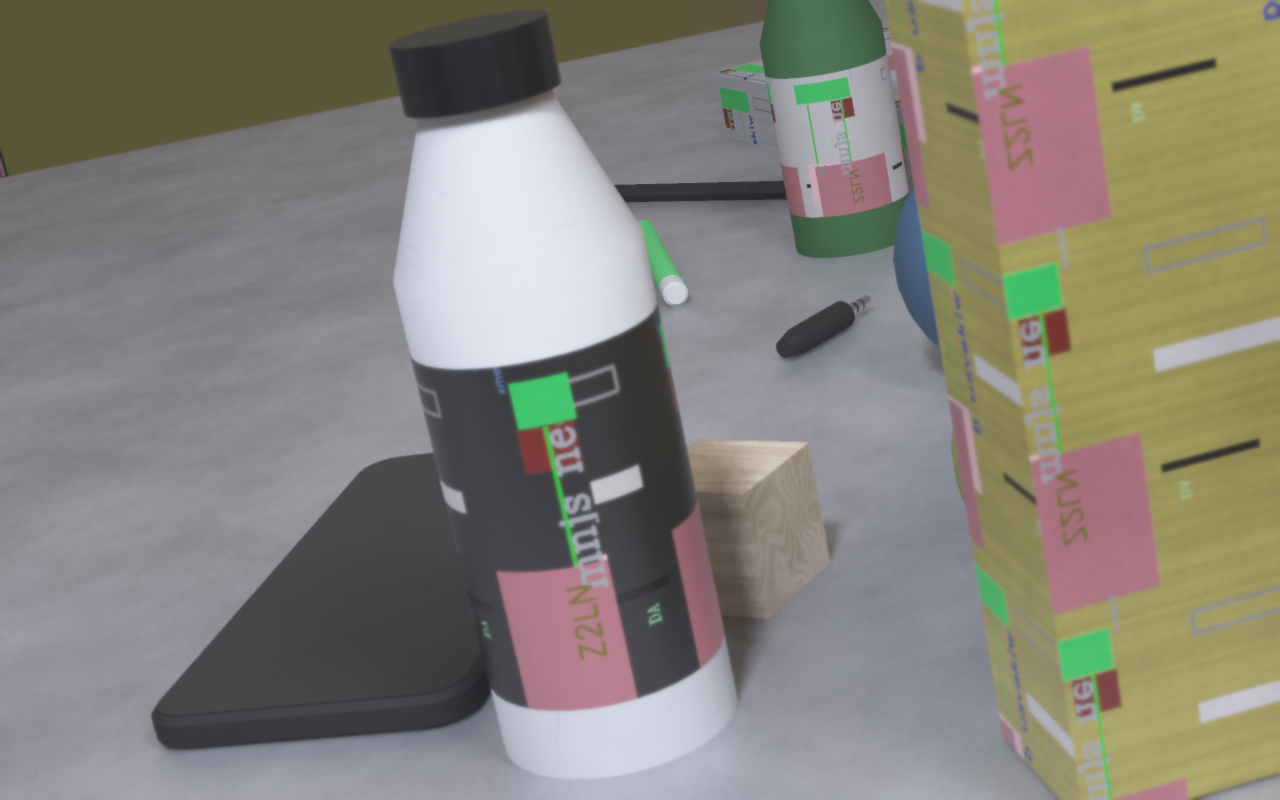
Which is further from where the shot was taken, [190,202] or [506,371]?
[190,202]

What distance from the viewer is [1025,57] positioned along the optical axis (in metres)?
0.32

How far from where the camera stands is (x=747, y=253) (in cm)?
77.6

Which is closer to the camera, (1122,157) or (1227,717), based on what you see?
(1122,157)

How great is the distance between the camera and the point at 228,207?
1070 mm

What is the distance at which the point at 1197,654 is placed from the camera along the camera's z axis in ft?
1.16

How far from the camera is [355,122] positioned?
1250mm

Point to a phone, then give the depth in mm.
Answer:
[343, 629], 488 mm

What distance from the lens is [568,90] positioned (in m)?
1.21

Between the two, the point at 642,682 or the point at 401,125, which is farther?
the point at 401,125

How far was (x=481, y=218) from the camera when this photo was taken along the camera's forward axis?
383 mm

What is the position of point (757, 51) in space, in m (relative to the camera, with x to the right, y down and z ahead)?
(0.067, -0.198, 1.207)

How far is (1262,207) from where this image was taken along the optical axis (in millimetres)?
335

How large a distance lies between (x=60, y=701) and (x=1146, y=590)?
27.1 cm

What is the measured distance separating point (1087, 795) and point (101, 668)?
10.28 inches

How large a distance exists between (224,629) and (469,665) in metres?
0.08

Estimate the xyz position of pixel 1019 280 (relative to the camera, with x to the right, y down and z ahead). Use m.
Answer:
(0.059, -0.019, 0.330)

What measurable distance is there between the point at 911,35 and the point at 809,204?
40.0cm

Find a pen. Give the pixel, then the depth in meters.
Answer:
(663, 267), 0.746 meters
